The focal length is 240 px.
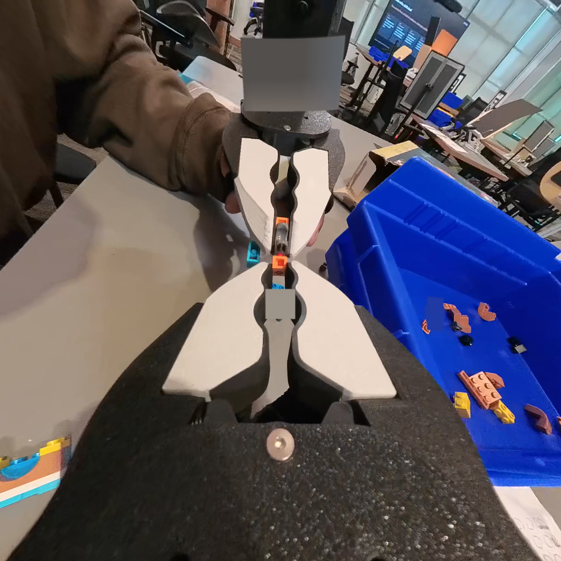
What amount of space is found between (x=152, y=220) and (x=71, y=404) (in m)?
0.18

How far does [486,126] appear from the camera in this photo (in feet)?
7.36

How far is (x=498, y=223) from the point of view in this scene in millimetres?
245

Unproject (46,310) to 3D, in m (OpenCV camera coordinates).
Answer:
(-0.169, 0.022, 0.170)

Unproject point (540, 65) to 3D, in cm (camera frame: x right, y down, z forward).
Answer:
(532.9, -441.2, 483.2)

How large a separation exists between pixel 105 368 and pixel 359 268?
0.667ft

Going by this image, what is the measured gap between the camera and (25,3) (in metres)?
0.19

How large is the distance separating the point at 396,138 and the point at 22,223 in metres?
2.77

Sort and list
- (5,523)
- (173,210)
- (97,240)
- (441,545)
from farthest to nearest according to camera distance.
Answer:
(173,210)
(97,240)
(5,523)
(441,545)

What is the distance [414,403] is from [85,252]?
259mm

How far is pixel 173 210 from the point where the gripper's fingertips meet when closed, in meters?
0.19

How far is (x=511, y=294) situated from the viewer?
328mm

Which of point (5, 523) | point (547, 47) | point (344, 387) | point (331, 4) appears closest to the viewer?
point (344, 387)

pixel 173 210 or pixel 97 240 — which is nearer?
pixel 97 240

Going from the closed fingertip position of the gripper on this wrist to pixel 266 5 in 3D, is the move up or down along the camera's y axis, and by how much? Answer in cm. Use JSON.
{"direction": "up", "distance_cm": 15.7}

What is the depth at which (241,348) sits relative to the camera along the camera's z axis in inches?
2.99

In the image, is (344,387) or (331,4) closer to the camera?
(344,387)

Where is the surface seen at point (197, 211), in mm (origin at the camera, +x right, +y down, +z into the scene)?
(-102, -85, 289)

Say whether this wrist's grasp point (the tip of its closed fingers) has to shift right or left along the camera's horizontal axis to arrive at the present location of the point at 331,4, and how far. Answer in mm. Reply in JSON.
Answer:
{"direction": "right", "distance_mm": 30}

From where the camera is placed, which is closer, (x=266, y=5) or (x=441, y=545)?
(x=441, y=545)

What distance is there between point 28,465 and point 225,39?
11.001 ft

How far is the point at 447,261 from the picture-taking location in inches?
11.12

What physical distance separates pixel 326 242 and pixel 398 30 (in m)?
6.73

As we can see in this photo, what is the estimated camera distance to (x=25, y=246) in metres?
0.19

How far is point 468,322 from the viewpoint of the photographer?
27.0 cm

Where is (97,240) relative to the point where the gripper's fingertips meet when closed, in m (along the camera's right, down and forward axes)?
(-0.168, -0.028, 0.073)

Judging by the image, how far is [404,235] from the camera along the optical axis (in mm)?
251
